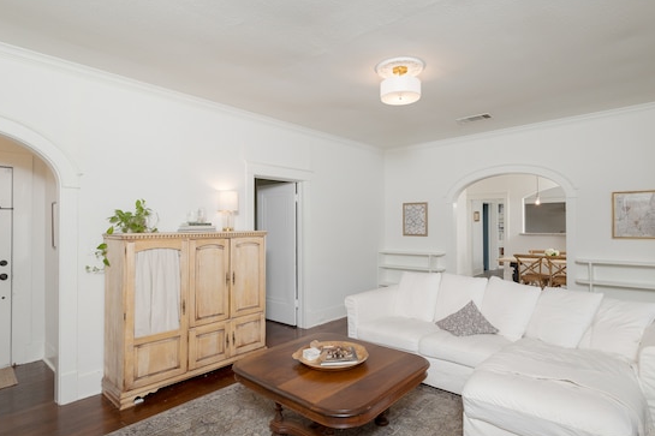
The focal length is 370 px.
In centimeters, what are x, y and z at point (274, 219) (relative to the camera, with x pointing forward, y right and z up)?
(546, -77, -2)

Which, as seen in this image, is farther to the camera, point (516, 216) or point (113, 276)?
point (516, 216)

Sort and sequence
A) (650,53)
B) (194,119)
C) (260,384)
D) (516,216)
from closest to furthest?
(260,384) → (650,53) → (194,119) → (516,216)

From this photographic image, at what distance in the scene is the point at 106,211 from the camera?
11.0 ft

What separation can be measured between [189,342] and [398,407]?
1.91 meters

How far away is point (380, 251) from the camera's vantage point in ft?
20.8

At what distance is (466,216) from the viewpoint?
9078 millimetres

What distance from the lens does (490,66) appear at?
304 cm

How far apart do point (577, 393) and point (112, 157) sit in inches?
154

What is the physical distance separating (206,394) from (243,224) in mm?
1877

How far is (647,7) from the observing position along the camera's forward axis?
2.17m

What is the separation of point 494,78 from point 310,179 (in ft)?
8.79

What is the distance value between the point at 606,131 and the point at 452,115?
1875 mm

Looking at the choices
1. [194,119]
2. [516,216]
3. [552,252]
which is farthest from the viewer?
[516,216]

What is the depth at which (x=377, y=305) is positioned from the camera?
12.5ft

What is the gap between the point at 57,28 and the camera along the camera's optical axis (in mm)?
2614

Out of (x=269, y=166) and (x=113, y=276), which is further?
(x=269, y=166)

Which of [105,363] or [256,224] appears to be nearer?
[105,363]

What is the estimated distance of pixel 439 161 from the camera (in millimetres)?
5781

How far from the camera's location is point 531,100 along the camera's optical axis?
152 inches

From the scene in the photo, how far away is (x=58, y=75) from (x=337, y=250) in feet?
12.3

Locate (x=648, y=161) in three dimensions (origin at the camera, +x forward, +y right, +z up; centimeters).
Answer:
(400, 370, 65)

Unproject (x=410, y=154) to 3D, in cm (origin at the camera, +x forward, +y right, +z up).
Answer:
(615, 142, 108)
